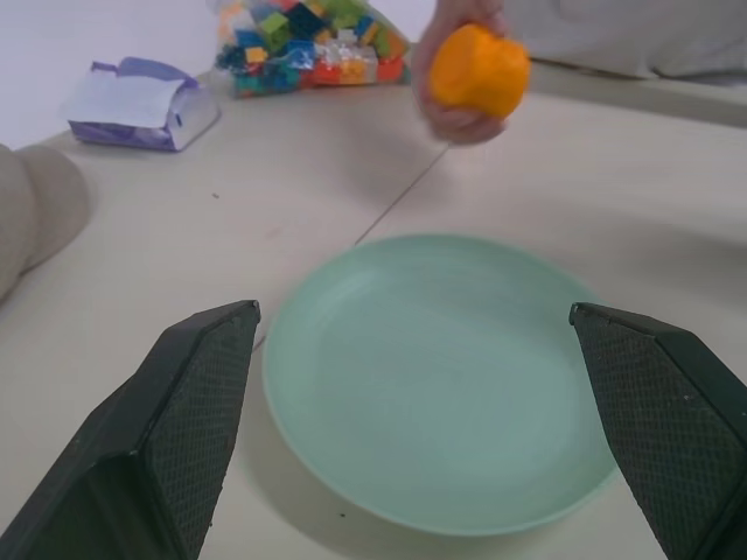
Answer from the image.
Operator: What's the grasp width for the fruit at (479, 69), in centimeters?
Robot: 7.3 cm
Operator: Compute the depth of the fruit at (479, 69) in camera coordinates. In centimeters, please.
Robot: 32.1 cm
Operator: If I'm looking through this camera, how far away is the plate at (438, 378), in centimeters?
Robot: 25.6 cm
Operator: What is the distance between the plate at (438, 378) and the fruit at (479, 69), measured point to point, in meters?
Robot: 0.217 m
